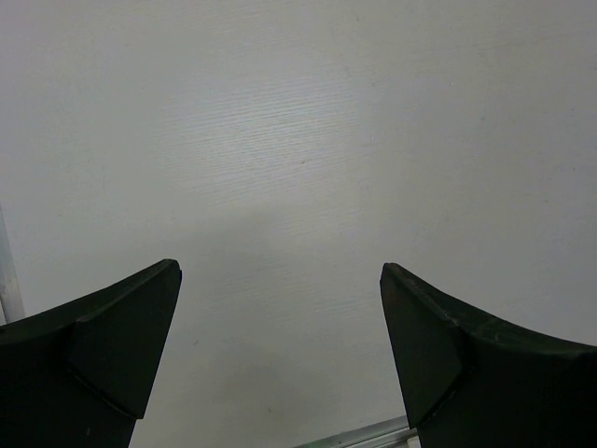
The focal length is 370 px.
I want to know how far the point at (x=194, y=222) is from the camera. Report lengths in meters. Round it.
0.37 m.
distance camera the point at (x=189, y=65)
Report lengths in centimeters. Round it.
37 cm.
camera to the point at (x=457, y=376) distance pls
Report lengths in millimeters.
80 mm.
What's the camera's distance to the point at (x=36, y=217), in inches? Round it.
14 in.
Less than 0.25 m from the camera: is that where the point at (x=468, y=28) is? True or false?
False.
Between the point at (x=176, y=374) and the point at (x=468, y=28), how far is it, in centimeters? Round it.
49 cm.
